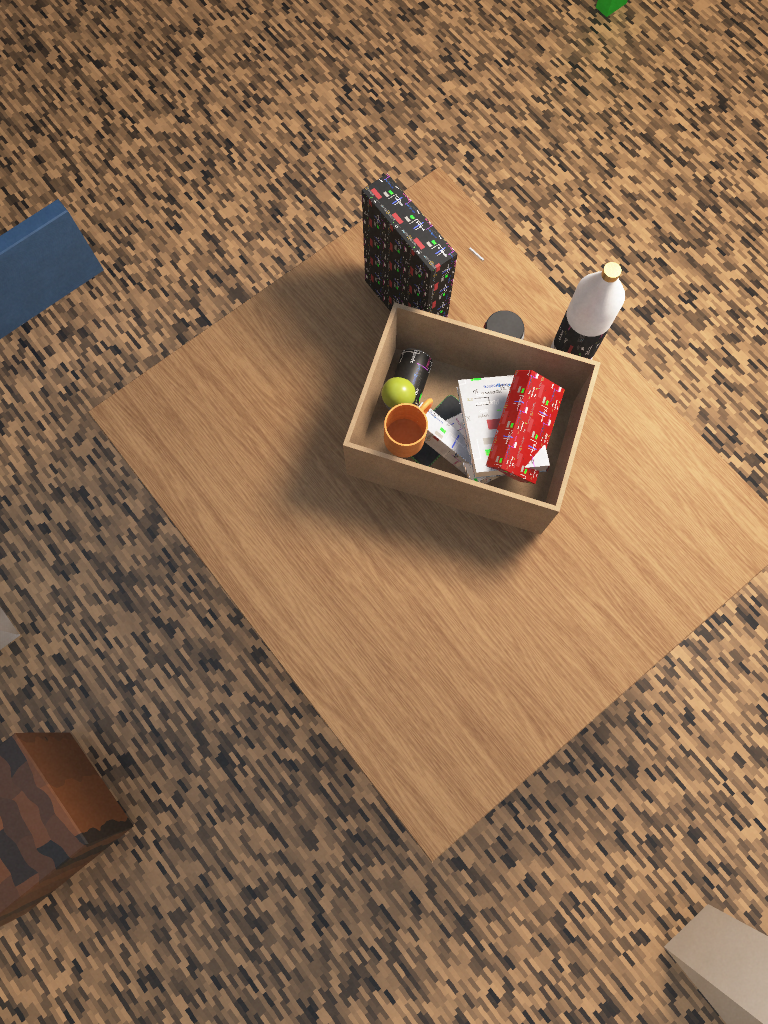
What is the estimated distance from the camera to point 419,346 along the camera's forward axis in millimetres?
1619

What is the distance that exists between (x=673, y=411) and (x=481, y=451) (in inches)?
17.70

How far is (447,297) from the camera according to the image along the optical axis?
4.960 ft

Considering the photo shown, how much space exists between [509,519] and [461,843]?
1.10m

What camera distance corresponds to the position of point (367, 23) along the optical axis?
2905 mm

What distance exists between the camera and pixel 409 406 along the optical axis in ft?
4.63

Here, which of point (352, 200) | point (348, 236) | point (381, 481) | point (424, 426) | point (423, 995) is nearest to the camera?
point (424, 426)

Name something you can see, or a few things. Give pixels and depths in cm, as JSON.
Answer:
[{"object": "box", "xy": [525, 425], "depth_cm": 144.5}]

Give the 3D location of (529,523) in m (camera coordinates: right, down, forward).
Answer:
(0.276, 0.022, 1.514)

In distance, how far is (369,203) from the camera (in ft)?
4.67

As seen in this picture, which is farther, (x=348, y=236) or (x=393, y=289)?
(x=348, y=236)

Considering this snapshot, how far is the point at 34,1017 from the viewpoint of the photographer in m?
2.06

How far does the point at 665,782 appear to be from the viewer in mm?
2216

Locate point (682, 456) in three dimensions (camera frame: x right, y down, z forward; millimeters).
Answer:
(599, -111, 1601)

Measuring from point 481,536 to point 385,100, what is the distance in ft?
6.46

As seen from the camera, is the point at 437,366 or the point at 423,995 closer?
the point at 437,366

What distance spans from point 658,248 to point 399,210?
5.174 ft

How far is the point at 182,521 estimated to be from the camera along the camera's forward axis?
1566 mm
